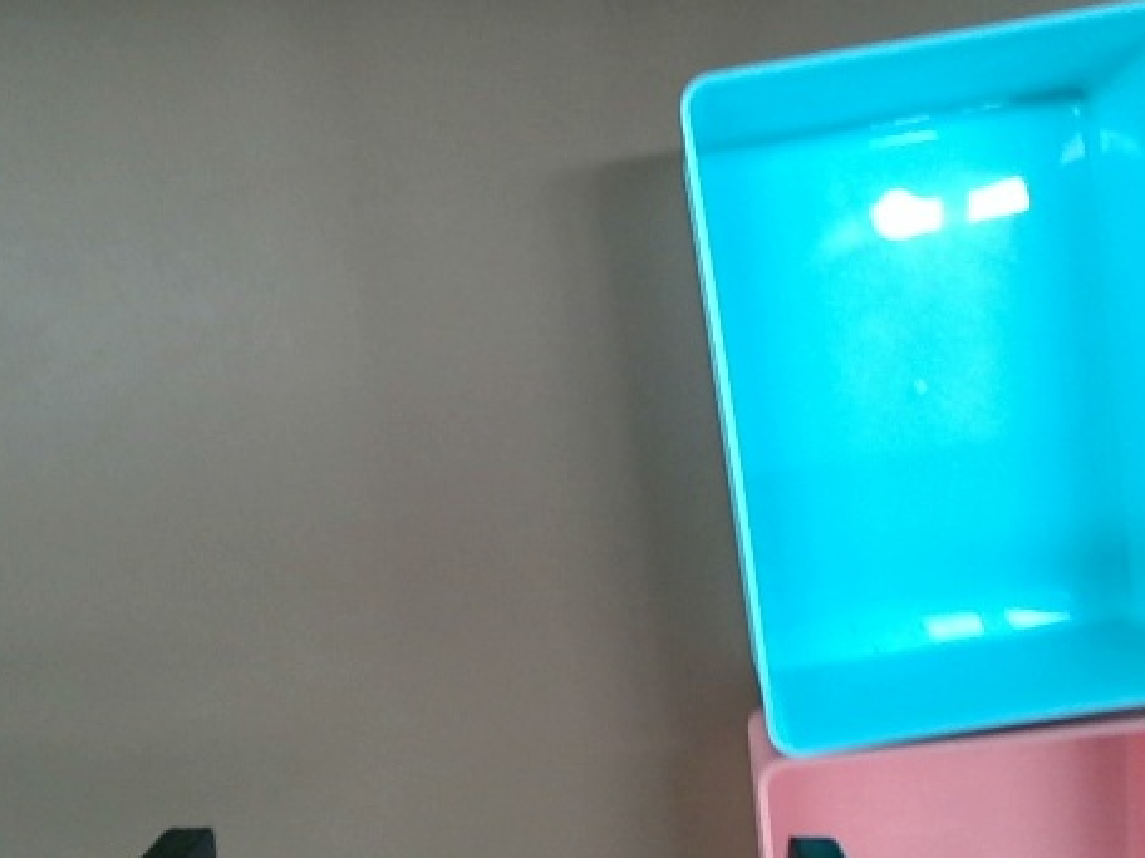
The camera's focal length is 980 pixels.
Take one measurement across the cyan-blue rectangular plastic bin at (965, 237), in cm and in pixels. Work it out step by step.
True size ~ 32.4 cm
Opposite edges: (946, 37), (1042, 718)
Apparent size = sqrt((1042 - 946)**2 + (718 - 37)**2) = 688 px
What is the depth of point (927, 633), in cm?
56.6
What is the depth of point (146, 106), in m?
0.54
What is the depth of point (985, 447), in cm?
55.2
